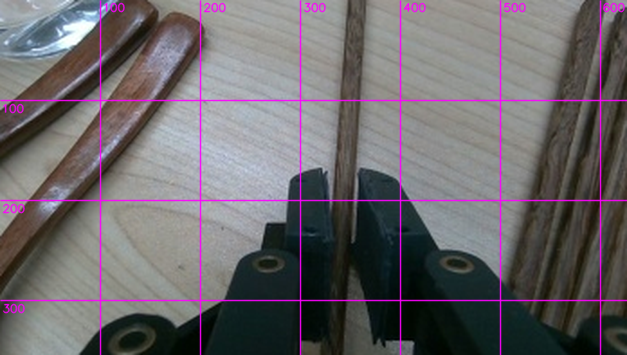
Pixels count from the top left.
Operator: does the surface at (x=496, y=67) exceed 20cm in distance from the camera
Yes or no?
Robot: No.
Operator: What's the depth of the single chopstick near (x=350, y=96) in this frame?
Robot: 12.9cm.
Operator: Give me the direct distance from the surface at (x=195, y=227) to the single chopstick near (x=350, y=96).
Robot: 6.5cm.
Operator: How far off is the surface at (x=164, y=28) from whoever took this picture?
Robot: 13.3cm.
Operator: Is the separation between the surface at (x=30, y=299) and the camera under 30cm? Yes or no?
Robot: Yes.
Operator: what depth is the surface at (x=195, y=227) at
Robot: 11.7cm.
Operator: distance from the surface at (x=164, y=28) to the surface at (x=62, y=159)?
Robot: 5.5cm.
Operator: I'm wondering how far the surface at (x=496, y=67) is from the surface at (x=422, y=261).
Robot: 9.3cm.
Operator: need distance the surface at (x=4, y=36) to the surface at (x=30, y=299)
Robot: 8.7cm.
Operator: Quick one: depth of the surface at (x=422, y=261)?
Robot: 7.4cm.
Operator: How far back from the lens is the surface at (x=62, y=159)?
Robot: 11.7cm.
